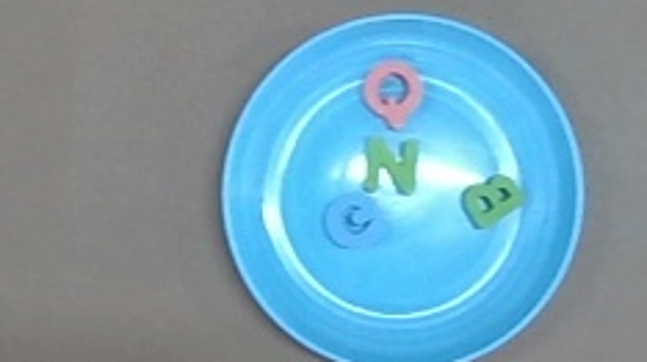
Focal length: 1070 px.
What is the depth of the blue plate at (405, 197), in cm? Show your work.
True size ≈ 19.9 cm
Edges: (222, 193), (582, 193)
Size in pixels = 582 − 222 = 360 px
Distance from the camera = focal length × true size / size in pixels = 1070 × 19.9 / 360 = 59.1 cm
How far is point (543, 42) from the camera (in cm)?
60.9
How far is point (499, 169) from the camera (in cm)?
60.5
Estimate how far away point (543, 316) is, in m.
0.613
